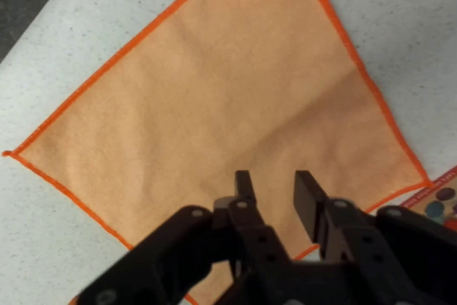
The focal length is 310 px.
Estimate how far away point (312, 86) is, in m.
0.26
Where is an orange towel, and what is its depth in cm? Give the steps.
Location: (212, 114)
Opposite edges: (90, 215), (359, 59)
Size in pixels = √((359 - 90)² + (215 - 59)²) = 311 px
Physical size ≈ 27.9 cm
Depth = focal length × physical size / size in pixels = 310 × 27.9 / 311 = 27.8 cm
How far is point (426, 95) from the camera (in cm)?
27.5
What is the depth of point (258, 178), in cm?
29.6
